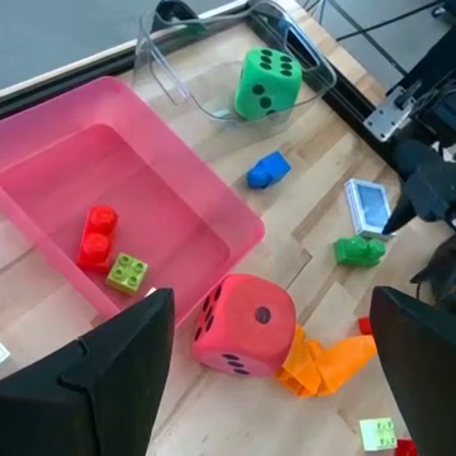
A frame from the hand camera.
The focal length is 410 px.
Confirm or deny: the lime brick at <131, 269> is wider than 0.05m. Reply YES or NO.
NO

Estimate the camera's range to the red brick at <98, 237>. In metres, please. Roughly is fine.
0.40m

